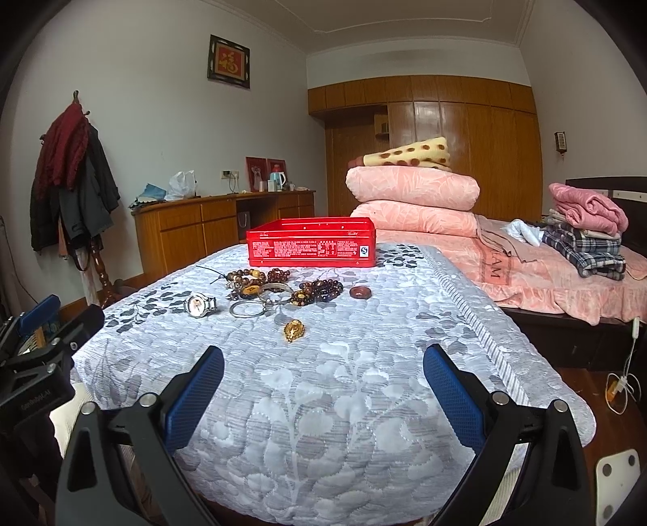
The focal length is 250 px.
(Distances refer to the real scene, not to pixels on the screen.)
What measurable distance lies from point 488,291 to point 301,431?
92.0cm

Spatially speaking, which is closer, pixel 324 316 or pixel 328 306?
pixel 324 316

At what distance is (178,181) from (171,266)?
654 millimetres

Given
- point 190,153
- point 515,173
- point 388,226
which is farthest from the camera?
point 515,173

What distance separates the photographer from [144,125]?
1.41 m

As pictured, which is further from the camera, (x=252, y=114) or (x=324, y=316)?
(x=252, y=114)

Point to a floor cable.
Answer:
(623,384)

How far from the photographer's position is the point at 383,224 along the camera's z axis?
44.94 inches

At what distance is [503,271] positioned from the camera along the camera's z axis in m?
0.76

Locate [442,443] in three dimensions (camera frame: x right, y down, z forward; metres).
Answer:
(0.071, 0.100, 0.111)

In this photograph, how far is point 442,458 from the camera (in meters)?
0.10

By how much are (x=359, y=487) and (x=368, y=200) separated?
1.21m

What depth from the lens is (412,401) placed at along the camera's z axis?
0.14 meters

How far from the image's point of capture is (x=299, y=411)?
144 mm

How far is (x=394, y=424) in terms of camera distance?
0.13 metres

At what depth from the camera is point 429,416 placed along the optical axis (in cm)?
13.0

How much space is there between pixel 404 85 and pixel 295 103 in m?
1.72

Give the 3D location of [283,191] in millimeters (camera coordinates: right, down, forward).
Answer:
(-439, -926, 2584)
